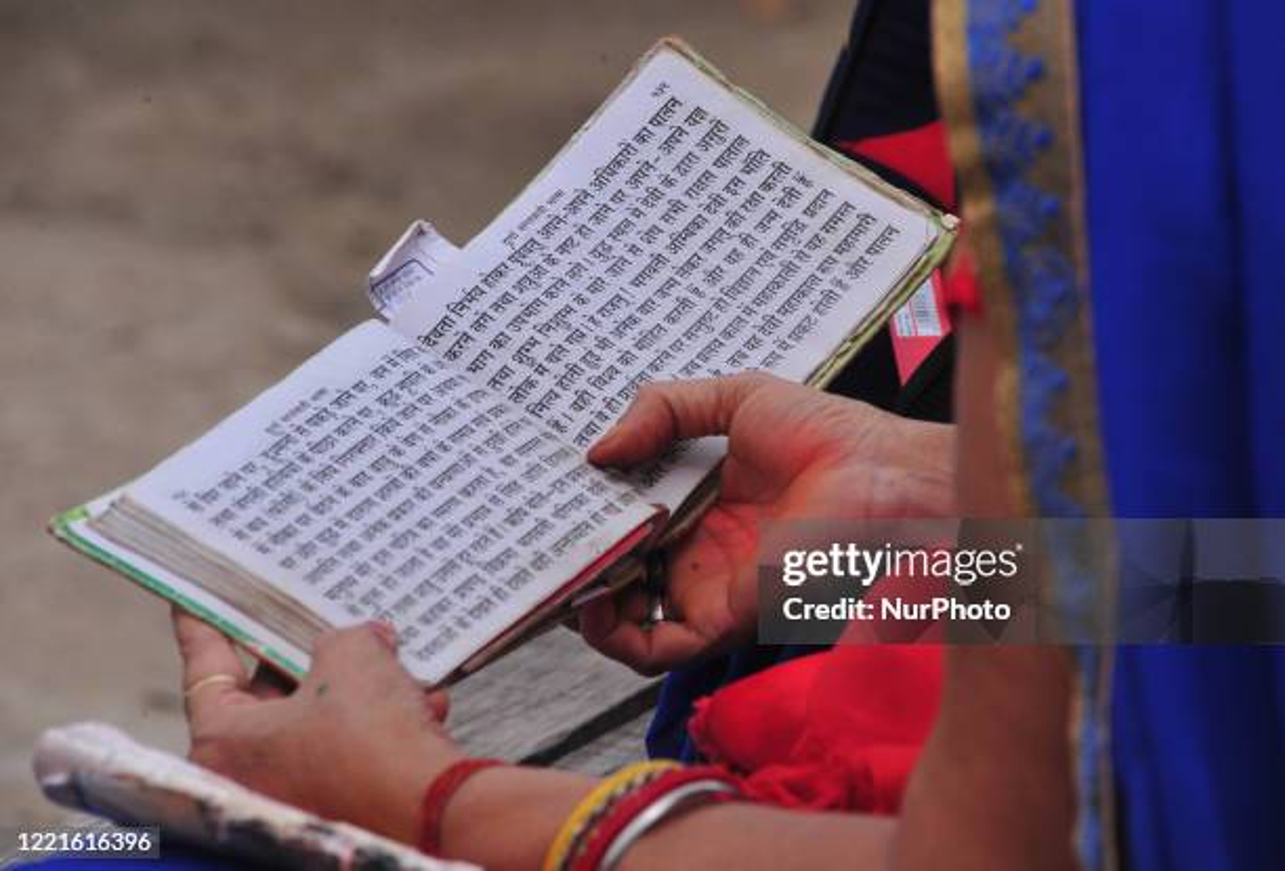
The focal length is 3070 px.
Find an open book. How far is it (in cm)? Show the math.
Position in the image: (525, 387)
Edge pixels: (185, 607), (853, 166)
Span in the image = √((853 − 185)² + (607 − 166)²) = 800 px
Physical span ≈ 25.7 cm
Distance = focal length × physical span ÷ span in the image = 3070 × 25.7 ÷ 800 = 98.6 cm
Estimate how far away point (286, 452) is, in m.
0.95
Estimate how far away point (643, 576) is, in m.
0.98
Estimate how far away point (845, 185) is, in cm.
103.4
